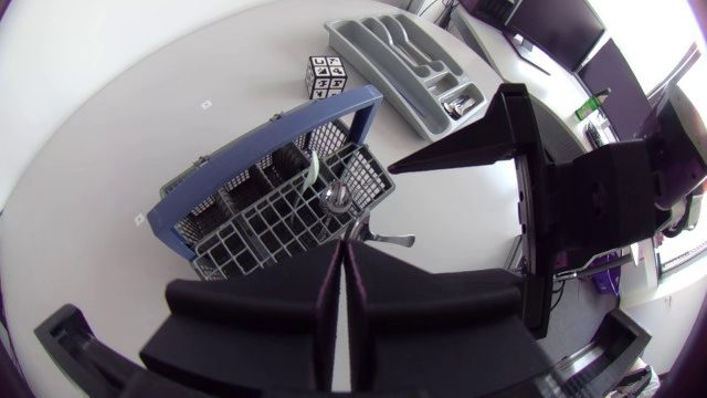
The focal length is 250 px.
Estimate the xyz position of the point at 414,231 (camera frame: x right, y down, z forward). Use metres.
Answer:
(0.117, 0.083, 0.392)

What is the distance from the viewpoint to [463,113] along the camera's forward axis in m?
0.534

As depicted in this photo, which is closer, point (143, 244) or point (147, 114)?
point (143, 244)

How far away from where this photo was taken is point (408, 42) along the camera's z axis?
57.8cm

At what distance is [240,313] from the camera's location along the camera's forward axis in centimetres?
4.6

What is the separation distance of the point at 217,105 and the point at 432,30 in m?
0.727

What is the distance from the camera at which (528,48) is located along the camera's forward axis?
0.970 m

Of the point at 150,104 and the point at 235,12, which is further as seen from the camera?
the point at 235,12

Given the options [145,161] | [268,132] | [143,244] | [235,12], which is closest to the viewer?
[268,132]

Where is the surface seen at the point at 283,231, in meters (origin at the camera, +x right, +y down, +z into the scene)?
(-0.059, 0.050, 0.239)

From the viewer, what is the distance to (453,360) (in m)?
0.037

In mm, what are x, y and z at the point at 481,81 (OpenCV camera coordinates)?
(426, -307, 648)

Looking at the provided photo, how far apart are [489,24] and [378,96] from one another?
129.4 centimetres

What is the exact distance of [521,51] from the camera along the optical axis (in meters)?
0.921

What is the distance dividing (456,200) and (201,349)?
46.8 centimetres

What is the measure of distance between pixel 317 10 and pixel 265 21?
0.539 ft

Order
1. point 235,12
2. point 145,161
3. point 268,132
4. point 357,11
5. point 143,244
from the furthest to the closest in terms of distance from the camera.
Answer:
point 357,11, point 235,12, point 145,161, point 143,244, point 268,132

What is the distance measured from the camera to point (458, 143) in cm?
12.9

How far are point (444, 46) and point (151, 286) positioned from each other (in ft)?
3.077

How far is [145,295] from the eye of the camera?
25.0 centimetres

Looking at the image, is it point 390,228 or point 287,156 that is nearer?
point 287,156

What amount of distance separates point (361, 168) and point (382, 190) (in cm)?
3.7

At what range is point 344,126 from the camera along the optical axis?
298 mm
